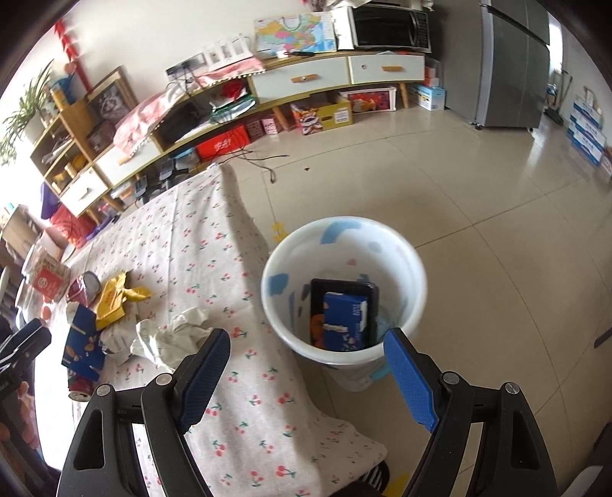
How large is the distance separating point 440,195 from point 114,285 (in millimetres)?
924

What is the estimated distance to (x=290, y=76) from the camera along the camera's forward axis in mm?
821

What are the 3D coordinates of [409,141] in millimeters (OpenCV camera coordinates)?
(469, -586, 894)

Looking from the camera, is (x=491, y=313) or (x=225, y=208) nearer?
(x=225, y=208)

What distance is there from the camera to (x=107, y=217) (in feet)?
3.609

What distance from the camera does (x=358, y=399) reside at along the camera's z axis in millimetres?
445

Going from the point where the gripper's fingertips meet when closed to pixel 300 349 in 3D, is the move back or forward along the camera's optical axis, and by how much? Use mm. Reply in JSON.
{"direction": "forward", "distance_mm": 92}

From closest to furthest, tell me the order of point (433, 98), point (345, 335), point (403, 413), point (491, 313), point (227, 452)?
1. point (227, 452)
2. point (345, 335)
3. point (403, 413)
4. point (491, 313)
5. point (433, 98)

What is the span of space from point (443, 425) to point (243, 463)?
0.202 metres

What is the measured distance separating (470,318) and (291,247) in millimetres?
485

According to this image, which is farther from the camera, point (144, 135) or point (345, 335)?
point (144, 135)

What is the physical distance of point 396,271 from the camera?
30.6 cm

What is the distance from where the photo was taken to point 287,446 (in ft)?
0.548

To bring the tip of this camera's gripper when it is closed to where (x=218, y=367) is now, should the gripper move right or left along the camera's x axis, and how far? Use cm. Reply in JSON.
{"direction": "left", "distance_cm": 4.1}

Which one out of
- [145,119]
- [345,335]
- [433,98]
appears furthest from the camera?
[433,98]

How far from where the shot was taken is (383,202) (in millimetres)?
716

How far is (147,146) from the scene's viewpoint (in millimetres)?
855

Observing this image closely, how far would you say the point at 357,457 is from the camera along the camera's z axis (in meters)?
0.216

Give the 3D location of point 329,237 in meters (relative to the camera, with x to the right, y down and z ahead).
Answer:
(0.031, -0.045, 0.326)

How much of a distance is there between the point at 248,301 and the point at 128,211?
135.6 centimetres

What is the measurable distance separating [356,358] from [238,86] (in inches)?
49.13

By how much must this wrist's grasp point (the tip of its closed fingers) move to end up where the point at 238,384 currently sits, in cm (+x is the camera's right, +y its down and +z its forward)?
(-7.0, 7.8, 7.9)

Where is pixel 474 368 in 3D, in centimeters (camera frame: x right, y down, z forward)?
(39.1, 23.3, 41.5)

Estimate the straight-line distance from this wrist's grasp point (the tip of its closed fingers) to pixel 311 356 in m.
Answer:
0.099

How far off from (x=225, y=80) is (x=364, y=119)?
741 mm

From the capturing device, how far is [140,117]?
29.20 inches
